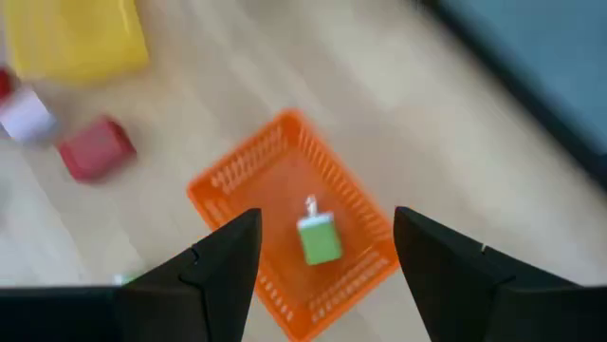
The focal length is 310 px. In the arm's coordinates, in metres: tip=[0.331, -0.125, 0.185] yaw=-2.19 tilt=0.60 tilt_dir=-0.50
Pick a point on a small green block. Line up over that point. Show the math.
Small green block: pixel (319, 237)
Where the gripper would land: (330, 234)
Error right in the picture ≈ -0.009 m
Error up in the picture ≈ -0.003 m
Picture right, in the arm's axes = (cos(yaw), sin(yaw)) = (cos(-2.19), sin(-2.19)) = (-0.580, -0.814)
Picture up, in the arm's axes = (-sin(yaw), cos(yaw)) = (0.814, -0.580)
Move = error right · picture right + error up · picture up = -0.009 · (-0.580, -0.814) + (-0.003) · (0.814, -0.580) = (0.003, 0.009) m
Goal = tip + move = (0.331, -0.125) + (0.003, 0.009) = (0.334, -0.116) m
Distance to move = √(0.003² + 0.009²) = 0.009 m
Lined up before the move (within 0.02 m)? 0.009 < 0.02, so yes
